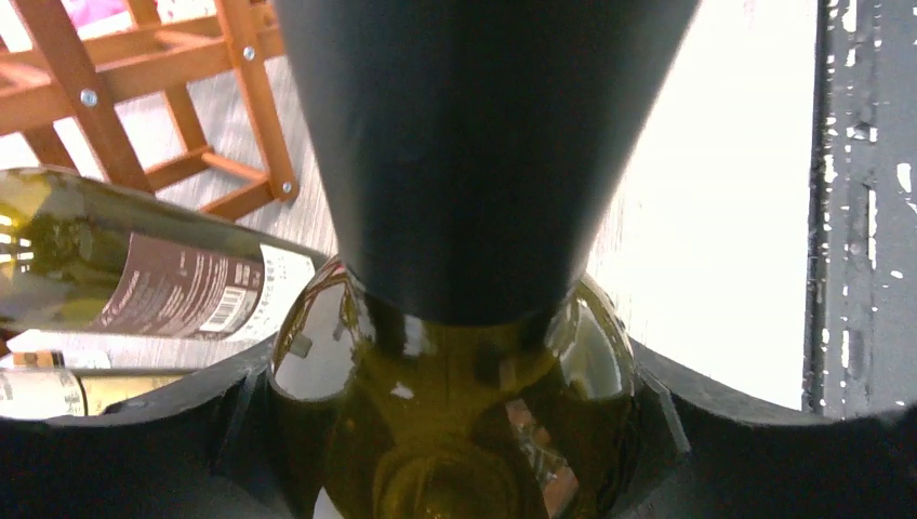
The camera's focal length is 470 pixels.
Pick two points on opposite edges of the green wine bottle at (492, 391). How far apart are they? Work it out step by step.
Real size: about 7.0 cm
Endpoints: (271, 388), (633, 394)
Apparent size = sqrt((633 - 271)^2 + (394 - 388)^2) = 362 px
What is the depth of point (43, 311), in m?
0.197
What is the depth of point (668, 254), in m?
0.266
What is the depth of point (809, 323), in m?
0.232
